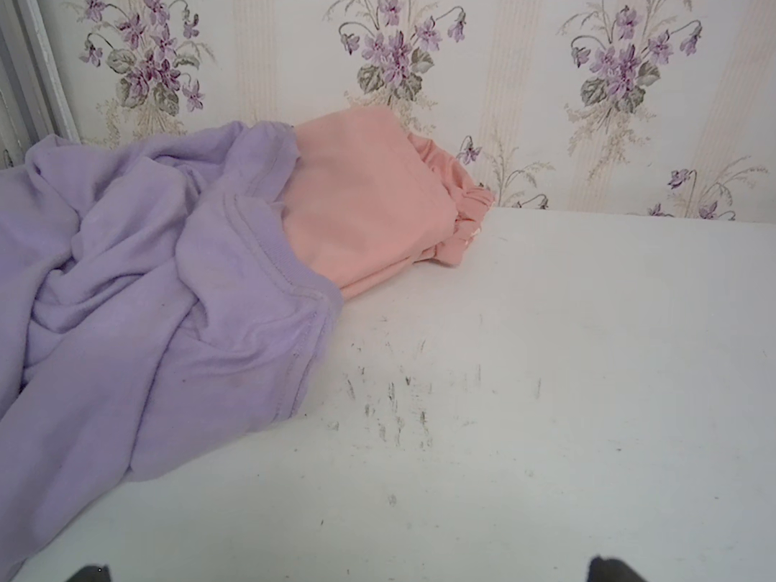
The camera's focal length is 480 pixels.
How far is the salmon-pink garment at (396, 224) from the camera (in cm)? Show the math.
Physical size ≈ 14.4 cm
Edge pixels: (300, 154), (451, 265)
Size in pixels = √((451 − 300)² + (265 − 154)²) = 187 px
Depth = focal length × physical size ÷ size in pixels = 480 × 14.4 ÷ 187 = 37.0 cm
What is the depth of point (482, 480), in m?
0.254
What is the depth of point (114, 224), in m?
0.273
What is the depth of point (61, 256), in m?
0.275
